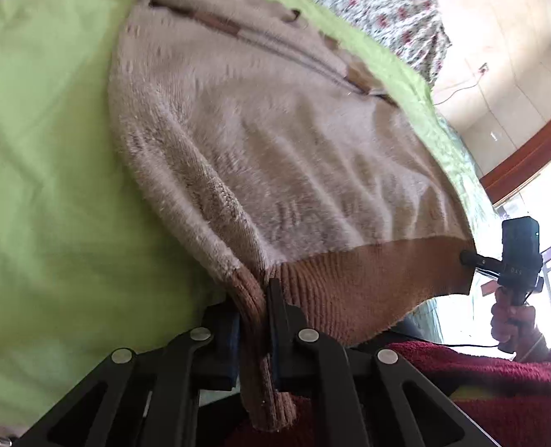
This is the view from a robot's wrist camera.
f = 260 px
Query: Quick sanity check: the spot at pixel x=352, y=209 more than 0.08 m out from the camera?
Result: Yes
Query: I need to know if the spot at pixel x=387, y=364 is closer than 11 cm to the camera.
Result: Yes
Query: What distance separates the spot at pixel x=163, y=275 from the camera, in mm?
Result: 100 mm
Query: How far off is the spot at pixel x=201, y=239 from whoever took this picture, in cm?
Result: 9.4 cm
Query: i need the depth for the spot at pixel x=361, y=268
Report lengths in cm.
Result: 16.1 cm
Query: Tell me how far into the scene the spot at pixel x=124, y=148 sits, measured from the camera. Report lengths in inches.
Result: 3.9 in
